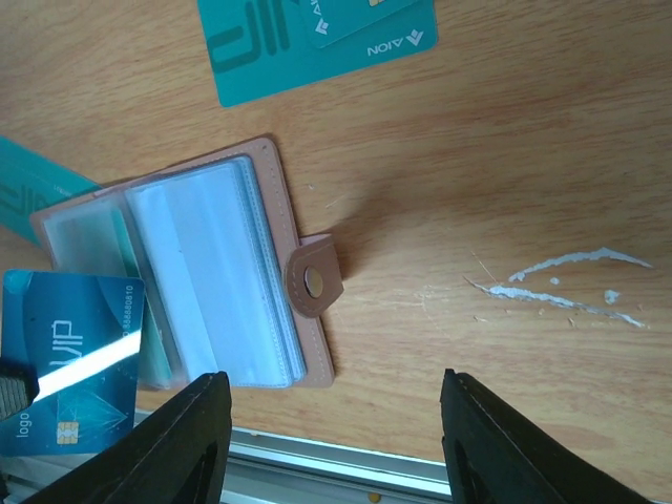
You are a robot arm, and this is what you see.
Prompt: which direction does the blue card at (70, 326) need to be dragged to reach the teal card at (263, 53), right or left?
Response: right

Prompt: To steer the gripper toward the teal card at (263, 53), which vertical direction in the image is correct?
Response: up

Prompt: To be placed on the teal card at (263, 53), does the blue card at (70, 326) have to go down or up in the frame?
Response: up

